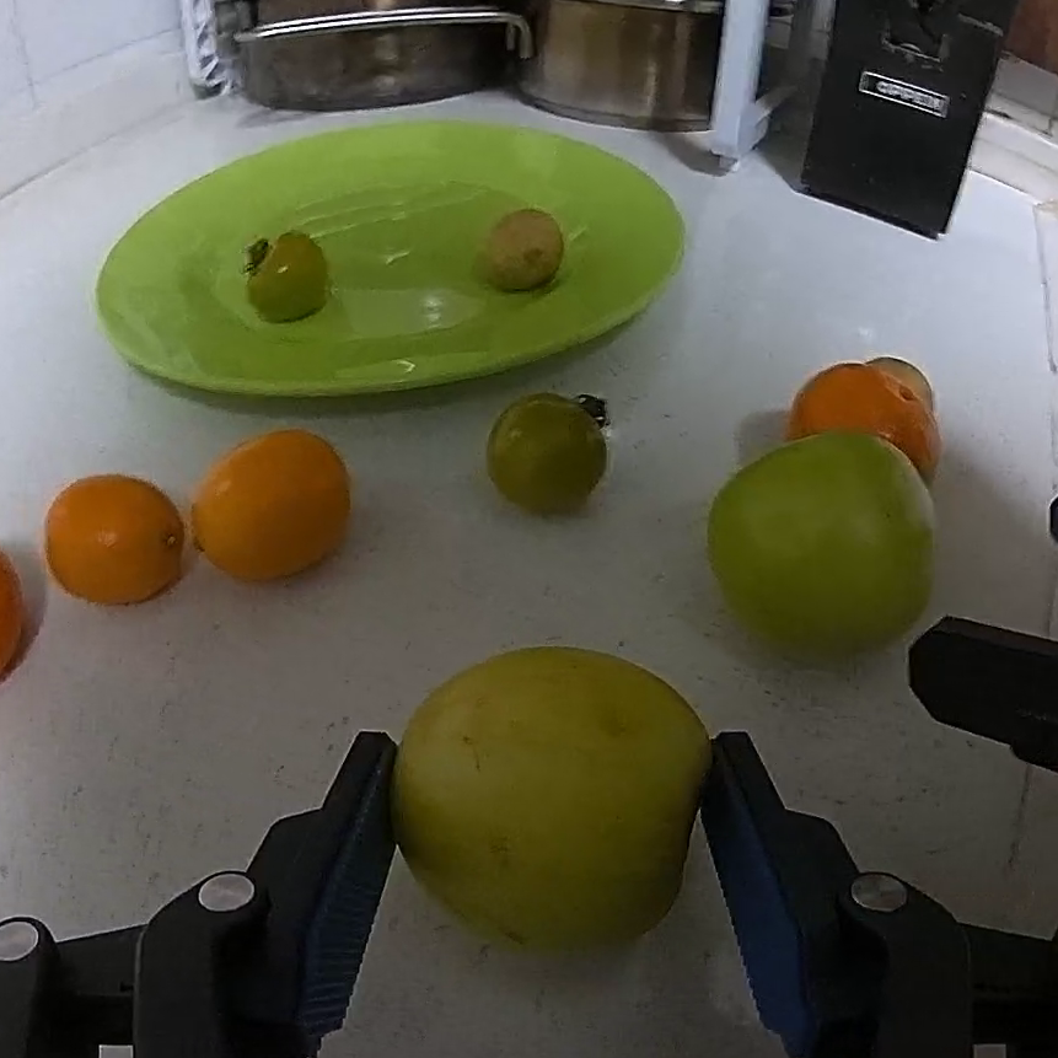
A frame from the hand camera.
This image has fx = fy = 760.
Query: Scanning sideways across the image, starting from which edge, right or left, would the black knife block located at (x=917, y=102) turn up sooner?
Result: Right.
Query: For someone facing the camera, would it be right to tell them the black knife block located at (x=917, y=102) is on their left compared to the yellow-green round fruit located at (x=548, y=778)?
Result: Yes.
Query: If a fog effect that thickens with distance were added to this image, which of the yellow-green round fruit located at (x=548, y=778) or the black knife block located at (x=917, y=102) would look more washed out?
Result: The black knife block.
